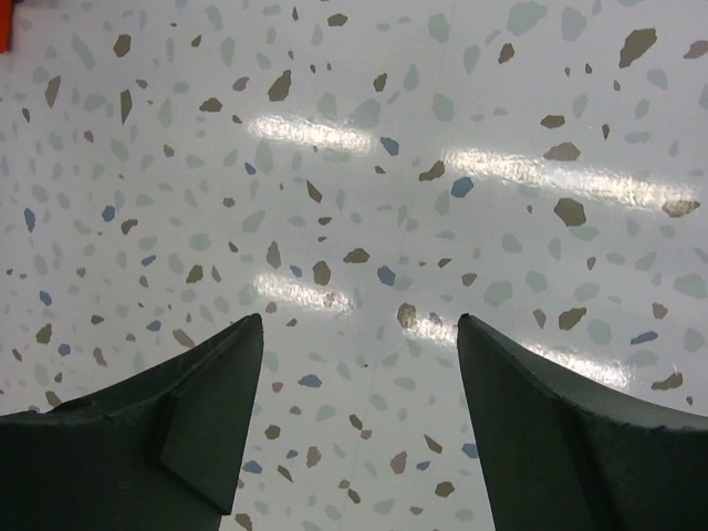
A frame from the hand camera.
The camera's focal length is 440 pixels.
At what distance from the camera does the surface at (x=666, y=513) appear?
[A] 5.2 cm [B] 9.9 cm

[A]

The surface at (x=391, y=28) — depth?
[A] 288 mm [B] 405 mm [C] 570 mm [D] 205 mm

[A]

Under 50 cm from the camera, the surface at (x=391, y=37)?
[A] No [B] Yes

[B]

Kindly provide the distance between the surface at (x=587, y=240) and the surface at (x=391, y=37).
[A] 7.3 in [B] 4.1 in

[A]

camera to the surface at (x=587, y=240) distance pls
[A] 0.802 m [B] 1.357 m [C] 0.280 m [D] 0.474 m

[C]

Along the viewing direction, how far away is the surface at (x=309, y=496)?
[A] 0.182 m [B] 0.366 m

[B]

